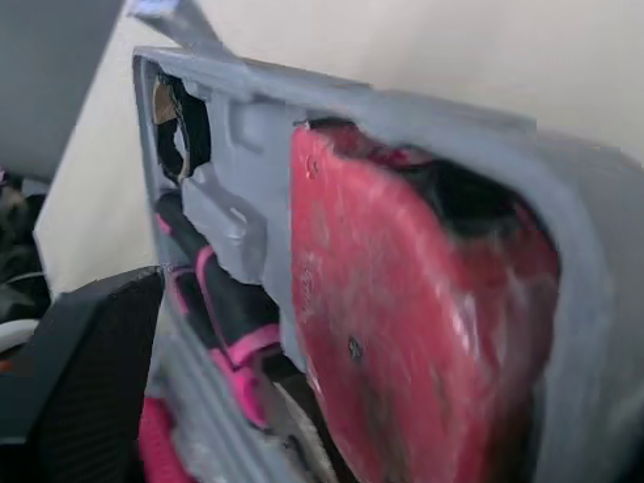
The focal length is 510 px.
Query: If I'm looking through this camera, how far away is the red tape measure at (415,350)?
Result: 66 mm
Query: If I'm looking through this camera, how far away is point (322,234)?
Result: 84 mm
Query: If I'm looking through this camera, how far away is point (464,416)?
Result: 62 mm
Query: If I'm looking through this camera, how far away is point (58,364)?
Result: 61 mm
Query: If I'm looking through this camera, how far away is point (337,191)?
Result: 76 mm
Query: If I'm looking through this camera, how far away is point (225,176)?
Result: 155 mm
